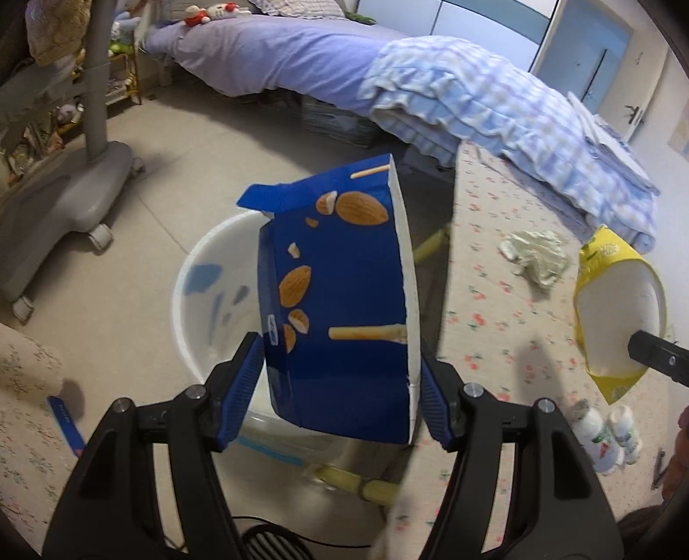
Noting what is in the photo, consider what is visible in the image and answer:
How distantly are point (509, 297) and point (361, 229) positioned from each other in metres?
0.222

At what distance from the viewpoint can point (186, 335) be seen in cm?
15.5

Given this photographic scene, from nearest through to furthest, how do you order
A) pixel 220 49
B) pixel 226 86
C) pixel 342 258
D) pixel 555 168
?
pixel 342 258 → pixel 555 168 → pixel 220 49 → pixel 226 86

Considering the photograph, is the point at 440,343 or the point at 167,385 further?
the point at 167,385

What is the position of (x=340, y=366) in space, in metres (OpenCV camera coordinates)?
(-0.001, 0.030, 0.090)

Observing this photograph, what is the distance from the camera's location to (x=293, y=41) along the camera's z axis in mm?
517

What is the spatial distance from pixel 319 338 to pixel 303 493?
1.401 feet

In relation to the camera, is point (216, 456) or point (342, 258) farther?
point (216, 456)

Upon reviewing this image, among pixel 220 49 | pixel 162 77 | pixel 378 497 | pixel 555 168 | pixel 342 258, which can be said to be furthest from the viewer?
pixel 162 77

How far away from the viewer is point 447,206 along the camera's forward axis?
81.9cm

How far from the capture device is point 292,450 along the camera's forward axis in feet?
0.938

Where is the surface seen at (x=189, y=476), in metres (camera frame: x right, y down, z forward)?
(-0.033, 0.044, 0.040)

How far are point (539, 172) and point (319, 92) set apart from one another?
0.554 m

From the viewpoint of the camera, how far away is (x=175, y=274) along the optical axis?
0.495 m

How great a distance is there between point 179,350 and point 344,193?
0.142 m

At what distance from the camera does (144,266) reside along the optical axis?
48.4 cm

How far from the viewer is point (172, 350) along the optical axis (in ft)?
1.372

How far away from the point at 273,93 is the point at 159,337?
1.012 meters

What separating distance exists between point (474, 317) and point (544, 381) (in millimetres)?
106

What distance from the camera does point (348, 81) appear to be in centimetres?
51.9

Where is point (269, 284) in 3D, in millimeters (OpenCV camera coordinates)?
(-29, 2, 104)

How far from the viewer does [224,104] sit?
36.07 inches

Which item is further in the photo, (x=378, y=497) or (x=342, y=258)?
(x=378, y=497)
